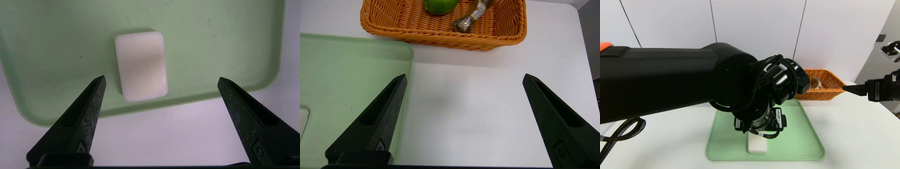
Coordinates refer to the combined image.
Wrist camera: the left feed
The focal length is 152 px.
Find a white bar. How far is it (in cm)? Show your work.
Pixel: (142, 66)
Edges: (138, 33), (147, 100)
Size in pixels = sqrt((147 - 138)**2 + (100 - 33)**2) = 68 px
Real size ~ 8.4 cm
Distance from the camera = focal length * real size / size in pixels = 152 * 8.4 / 68 = 18.8 cm
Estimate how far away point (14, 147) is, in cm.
21.5
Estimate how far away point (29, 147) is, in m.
0.22
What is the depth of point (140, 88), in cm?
19.1
